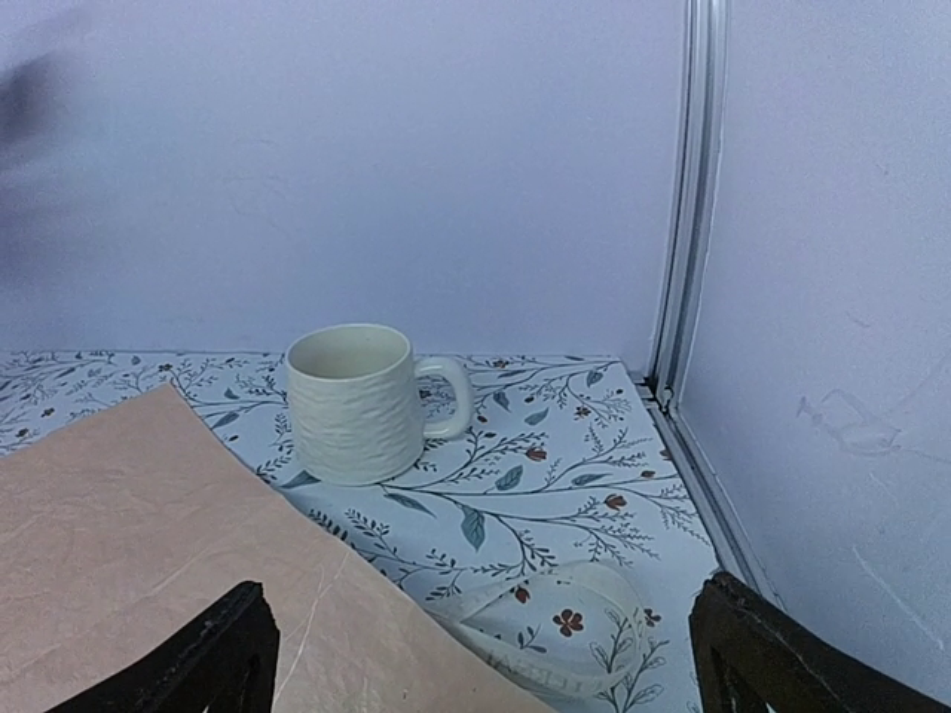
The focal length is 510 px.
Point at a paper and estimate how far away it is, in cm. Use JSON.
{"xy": [134, 520], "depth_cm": 28.5}
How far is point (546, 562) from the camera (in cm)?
28.1
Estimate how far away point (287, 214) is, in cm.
45.4
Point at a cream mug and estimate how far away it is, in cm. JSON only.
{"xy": [361, 430], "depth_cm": 31.8}
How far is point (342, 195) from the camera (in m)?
0.448
